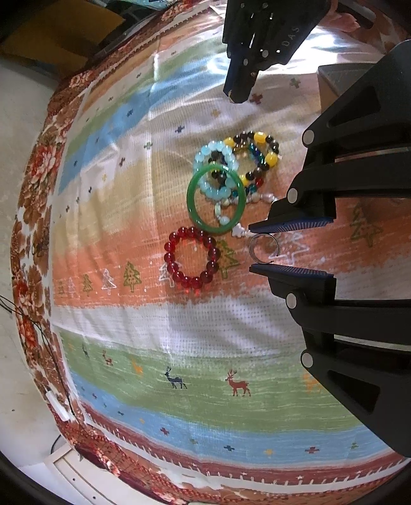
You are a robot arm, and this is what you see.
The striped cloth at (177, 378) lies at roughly 0.20 m from the camera.
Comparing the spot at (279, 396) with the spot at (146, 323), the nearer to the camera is the spot at (279, 396).
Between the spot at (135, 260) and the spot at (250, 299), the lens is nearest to the spot at (250, 299).
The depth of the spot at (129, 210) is 0.27 m.
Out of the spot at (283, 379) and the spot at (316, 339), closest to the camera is the spot at (316, 339).
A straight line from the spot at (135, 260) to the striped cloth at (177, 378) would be 0.17 m long.
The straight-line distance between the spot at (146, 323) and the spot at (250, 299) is 0.15 m.
